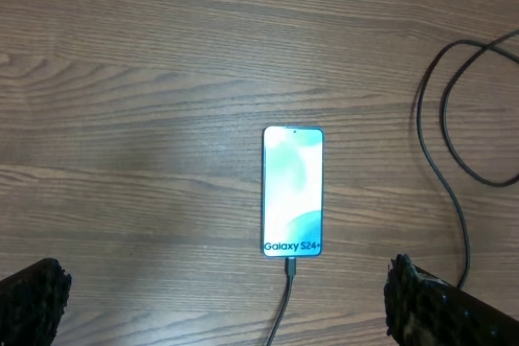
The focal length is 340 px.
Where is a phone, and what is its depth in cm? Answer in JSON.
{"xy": [291, 142], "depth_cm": 41.5}
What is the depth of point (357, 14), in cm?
43.5
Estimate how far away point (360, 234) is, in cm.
43.6
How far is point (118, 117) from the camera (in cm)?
39.3
